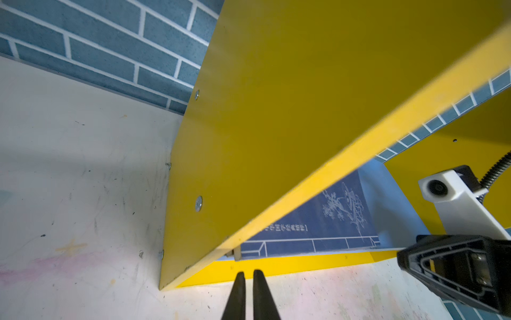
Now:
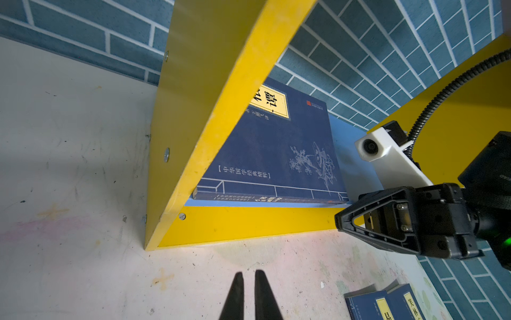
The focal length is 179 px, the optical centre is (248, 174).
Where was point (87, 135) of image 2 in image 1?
[110, 164]
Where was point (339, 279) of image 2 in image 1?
out of view
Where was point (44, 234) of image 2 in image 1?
[61, 272]
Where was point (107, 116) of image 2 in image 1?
[130, 144]
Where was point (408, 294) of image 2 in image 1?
out of view
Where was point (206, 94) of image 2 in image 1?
[269, 171]
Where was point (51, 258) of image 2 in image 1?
[65, 300]
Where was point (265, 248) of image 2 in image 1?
[282, 287]
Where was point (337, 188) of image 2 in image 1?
[369, 232]
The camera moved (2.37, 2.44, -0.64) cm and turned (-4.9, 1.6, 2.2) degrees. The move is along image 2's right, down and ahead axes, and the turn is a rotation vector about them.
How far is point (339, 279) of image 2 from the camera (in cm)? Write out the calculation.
Same point in image 1: out of view, so can't triangulate
Depth by eye ≈ 37.7 cm
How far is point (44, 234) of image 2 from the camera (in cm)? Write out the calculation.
Same point in image 1: (61, 272)
Lens distortion: small, but non-square pixels can throw off triangulation
Depth by eye ≈ 18.4 cm
